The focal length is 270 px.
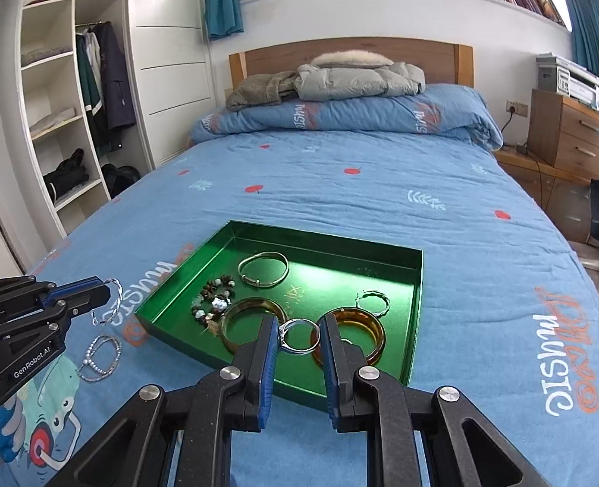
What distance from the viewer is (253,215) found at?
1.655 feet

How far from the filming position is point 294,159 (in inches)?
30.93

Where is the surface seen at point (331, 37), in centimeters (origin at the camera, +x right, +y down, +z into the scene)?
(19.7, -128.1, 127.8)

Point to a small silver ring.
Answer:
[299,338]

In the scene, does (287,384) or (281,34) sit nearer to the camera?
(287,384)

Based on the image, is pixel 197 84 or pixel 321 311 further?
pixel 197 84

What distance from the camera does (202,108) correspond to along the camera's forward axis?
1.660 metres

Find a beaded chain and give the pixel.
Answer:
(101,356)

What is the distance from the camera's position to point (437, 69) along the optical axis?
1144 millimetres

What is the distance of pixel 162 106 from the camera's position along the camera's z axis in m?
1.316

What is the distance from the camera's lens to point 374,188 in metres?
0.563

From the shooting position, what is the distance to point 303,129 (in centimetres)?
117.5

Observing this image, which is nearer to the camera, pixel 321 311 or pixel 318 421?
pixel 318 421

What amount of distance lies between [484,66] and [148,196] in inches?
73.11

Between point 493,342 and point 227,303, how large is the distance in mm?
317

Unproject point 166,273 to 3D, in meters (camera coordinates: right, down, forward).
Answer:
(-0.208, 0.046, 0.377)

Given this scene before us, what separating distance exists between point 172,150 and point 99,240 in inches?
45.87

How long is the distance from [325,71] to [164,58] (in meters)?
1.039

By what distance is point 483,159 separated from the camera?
78.2 centimetres
